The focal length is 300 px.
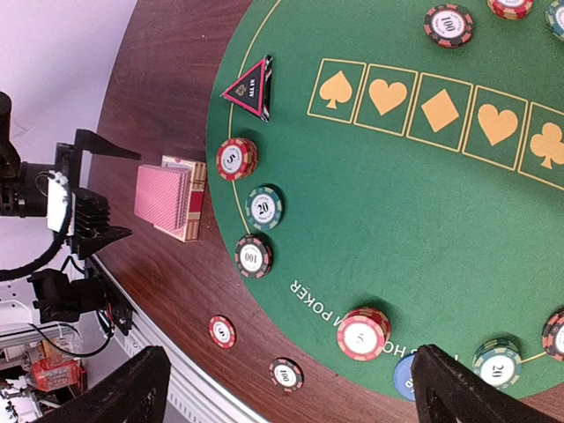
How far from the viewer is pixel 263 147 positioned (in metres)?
0.28

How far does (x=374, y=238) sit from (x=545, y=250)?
13.7cm

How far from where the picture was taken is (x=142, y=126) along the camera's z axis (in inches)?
15.95

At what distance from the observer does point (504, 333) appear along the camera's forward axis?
0.17 meters

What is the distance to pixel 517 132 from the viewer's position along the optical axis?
167 mm

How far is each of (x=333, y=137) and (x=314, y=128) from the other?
2.1cm

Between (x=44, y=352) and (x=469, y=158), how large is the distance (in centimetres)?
105.5

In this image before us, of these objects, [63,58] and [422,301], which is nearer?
[422,301]

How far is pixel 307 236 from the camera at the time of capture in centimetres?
26.0

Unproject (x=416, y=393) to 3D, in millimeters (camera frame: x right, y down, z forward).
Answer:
(49, 69, 90)

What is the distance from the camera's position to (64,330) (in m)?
0.61

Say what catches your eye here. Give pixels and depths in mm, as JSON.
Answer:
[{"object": "black red-edged triangle marker", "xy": [250, 87], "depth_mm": 277}]

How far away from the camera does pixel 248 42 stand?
29.3 cm

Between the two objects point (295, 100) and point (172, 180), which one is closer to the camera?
point (295, 100)

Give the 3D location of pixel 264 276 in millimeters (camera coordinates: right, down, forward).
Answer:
(-21, 65, 286)

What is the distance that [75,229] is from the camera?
8.02 inches

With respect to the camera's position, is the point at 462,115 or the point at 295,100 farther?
the point at 295,100

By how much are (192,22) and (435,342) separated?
0.47 metres
